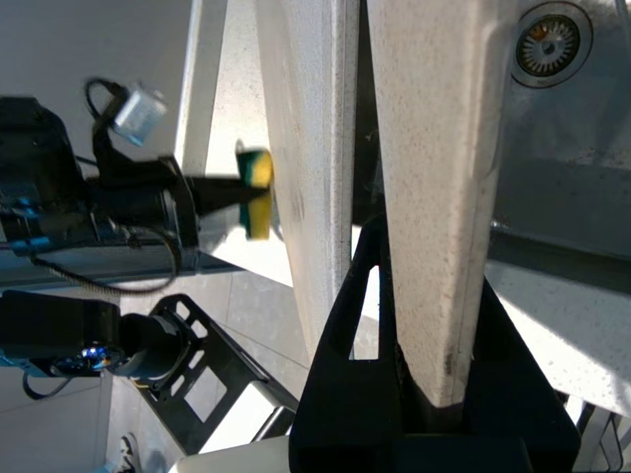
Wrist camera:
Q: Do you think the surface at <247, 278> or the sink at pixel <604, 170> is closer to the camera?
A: the sink at pixel <604, 170>
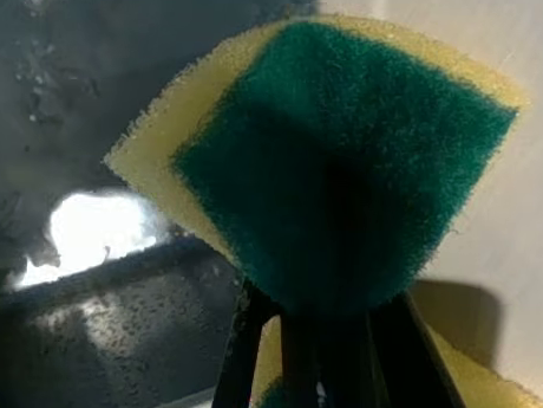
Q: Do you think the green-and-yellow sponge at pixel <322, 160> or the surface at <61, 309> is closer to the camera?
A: the green-and-yellow sponge at pixel <322, 160>
